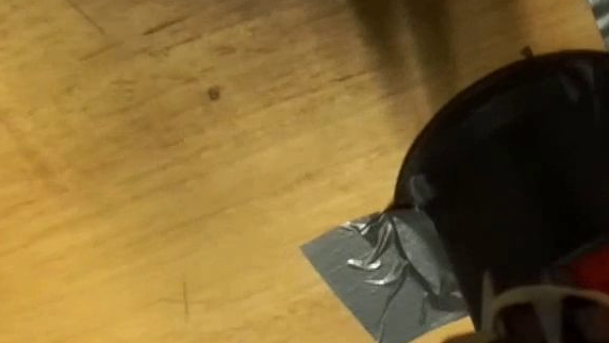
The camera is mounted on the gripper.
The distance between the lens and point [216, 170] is 24.6 cm.
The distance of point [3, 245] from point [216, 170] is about 7.0 cm.
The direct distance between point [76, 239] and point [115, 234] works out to 1.2 cm.
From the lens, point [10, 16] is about 21.0 cm away.
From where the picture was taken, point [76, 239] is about 25.5 cm away.
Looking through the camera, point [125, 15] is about 21.2 cm away.
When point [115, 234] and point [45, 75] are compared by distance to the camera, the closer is point [45, 75].
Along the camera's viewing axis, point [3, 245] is 25.3 cm out.
